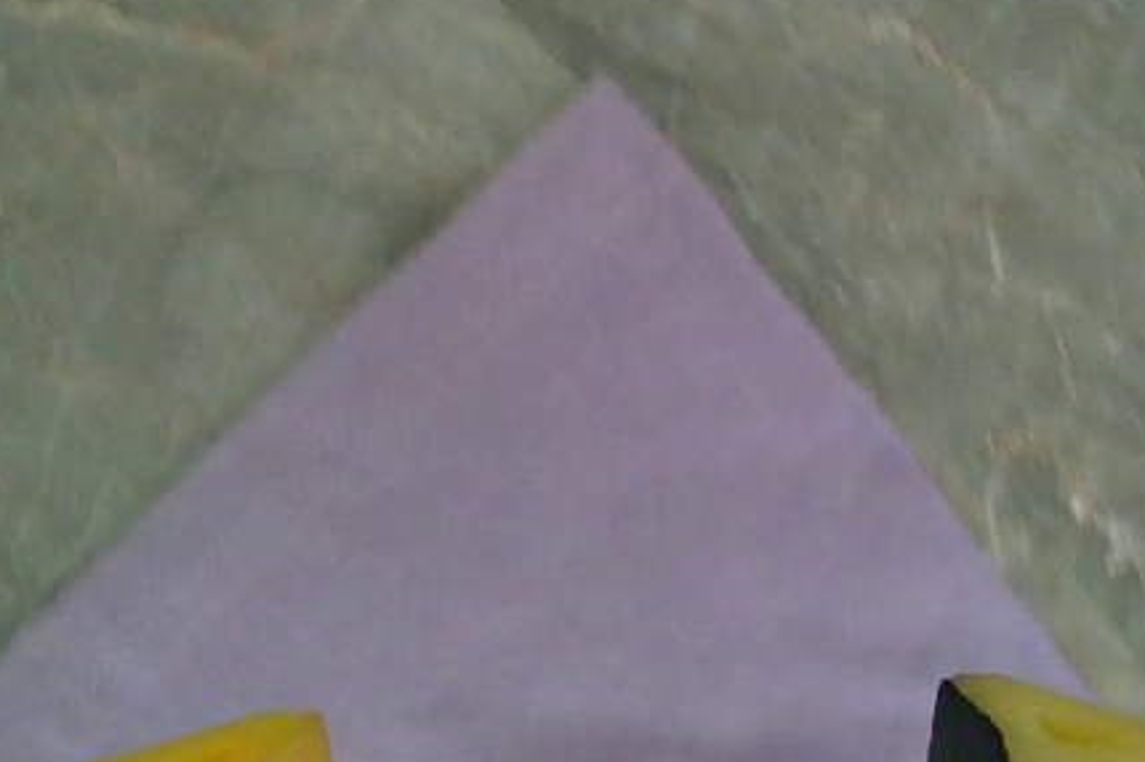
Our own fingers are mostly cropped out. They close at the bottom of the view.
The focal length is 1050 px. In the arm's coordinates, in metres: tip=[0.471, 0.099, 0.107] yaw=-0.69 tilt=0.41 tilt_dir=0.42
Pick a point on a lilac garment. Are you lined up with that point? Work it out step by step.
Lilac garment: pixel (619, 595)
Spot straight below the gripper: (534, 501)
Offset right in the image ~ 0.014 m
Offset up in the image ~ -0.018 m
Image right, in the arm's axes = (cos(yaw), sin(yaw)) = (cos(-0.69), sin(-0.69)) = (0.771, -0.637)
Image up, in the arm's axes = (-sin(yaw), cos(yaw)) = (0.637, 0.771)
Move = offset right * image right + offset up * image up = 0.014 * (0.771, -0.637) + (-0.018) * (0.637, 0.771) = (-0.001, -0.023) m
New position = tip + move = (0.471, 0.099) + (-0.001, -0.023) = (0.470, 0.076) m
Length of the move = sqrt((-0.001)**2 + (-0.023)**2) = 0.023 m
Lined up (within 0.02 m)? 0.023 >= 0.02, so no
